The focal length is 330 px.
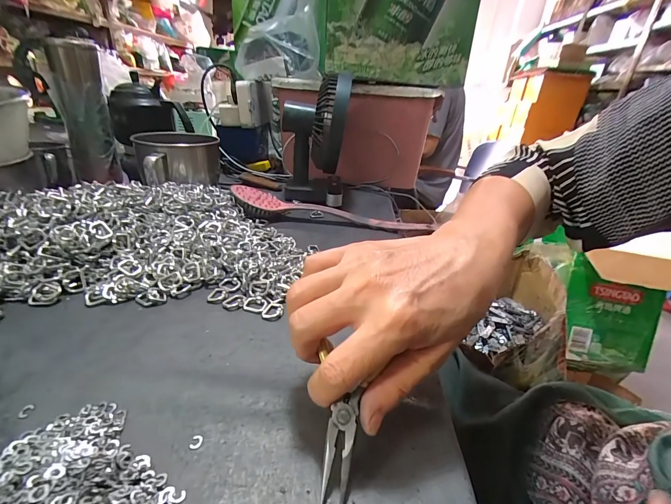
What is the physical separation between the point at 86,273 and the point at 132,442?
21.4 cm

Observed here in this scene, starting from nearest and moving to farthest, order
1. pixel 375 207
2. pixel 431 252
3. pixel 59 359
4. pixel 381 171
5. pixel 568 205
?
1. pixel 431 252
2. pixel 59 359
3. pixel 568 205
4. pixel 375 207
5. pixel 381 171

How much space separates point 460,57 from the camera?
64.3cm

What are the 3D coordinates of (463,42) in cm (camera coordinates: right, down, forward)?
(24.1, -39.5, 62.9)

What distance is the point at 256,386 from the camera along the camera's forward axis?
0.229 meters

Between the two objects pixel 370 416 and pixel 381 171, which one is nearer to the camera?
pixel 370 416

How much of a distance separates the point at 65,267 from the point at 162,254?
3.37 inches

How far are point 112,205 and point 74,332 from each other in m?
0.169

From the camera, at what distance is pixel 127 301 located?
1.032 ft

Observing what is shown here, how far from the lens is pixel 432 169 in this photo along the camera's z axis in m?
1.335

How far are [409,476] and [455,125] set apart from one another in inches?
56.05

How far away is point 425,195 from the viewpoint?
4.808 feet

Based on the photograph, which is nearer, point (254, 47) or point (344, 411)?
point (344, 411)

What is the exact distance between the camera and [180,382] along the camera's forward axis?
9.02 inches

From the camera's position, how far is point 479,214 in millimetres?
250

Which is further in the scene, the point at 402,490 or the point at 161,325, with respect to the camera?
the point at 161,325

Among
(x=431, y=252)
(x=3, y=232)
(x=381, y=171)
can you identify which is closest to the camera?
(x=431, y=252)

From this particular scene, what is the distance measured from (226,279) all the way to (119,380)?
0.141 metres

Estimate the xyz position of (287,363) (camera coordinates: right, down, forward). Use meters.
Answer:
(-0.037, 0.086, 0.256)

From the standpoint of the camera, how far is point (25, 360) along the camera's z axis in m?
0.243

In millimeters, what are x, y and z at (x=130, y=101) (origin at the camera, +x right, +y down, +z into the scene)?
(-383, -281, 624)

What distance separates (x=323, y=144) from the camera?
1.762 feet

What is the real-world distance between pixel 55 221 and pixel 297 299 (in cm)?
31.9
